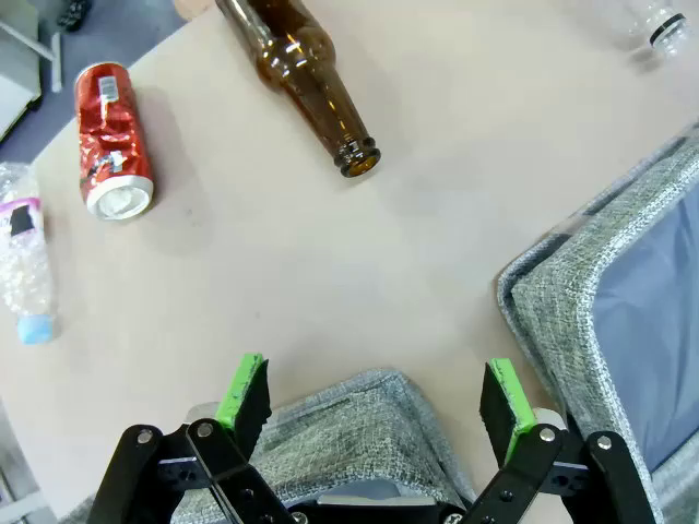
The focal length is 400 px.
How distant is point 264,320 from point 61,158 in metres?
0.264

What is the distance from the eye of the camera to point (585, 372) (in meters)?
0.139

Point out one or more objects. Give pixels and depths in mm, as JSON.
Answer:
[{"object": "grey basket", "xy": [360, 426], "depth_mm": 173}, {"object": "crushed plastic bottle", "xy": [25, 250], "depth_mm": 256}, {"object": "shiny red can", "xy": [110, 139], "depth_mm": 237}]

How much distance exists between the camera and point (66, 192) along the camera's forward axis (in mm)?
293

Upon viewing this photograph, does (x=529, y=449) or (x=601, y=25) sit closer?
(x=529, y=449)

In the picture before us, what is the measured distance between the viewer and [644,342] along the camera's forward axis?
0.207 metres

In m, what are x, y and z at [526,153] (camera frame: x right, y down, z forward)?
(0.118, -0.076, 0.238)

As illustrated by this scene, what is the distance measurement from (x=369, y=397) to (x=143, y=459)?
15.2 centimetres

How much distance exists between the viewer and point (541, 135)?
0.778 ft

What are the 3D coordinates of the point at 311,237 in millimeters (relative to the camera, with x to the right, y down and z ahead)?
(-24, -20, 254)

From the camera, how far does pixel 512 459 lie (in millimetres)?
83

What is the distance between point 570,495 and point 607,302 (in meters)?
0.170

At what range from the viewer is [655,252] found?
21.0 centimetres

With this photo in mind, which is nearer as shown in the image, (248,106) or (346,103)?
(346,103)

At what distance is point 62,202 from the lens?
29.3 centimetres

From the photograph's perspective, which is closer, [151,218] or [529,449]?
[529,449]

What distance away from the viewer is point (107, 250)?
27.9 centimetres

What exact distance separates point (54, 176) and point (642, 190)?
458 mm
